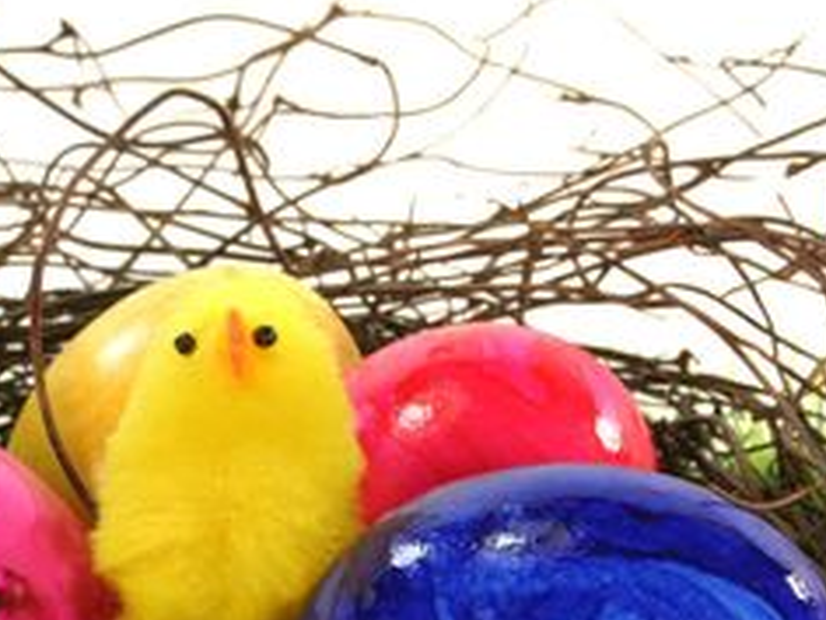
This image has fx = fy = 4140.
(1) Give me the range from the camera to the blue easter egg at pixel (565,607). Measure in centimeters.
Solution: I'd say 44.5 cm.
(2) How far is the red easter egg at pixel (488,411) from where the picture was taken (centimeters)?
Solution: Somewhere near 49.0 cm.
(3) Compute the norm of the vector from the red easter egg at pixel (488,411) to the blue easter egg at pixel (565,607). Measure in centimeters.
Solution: roughly 5.0 cm
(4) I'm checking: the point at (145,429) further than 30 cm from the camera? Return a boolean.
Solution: true
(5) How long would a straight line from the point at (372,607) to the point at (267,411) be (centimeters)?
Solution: Around 2.7 cm, point to point.
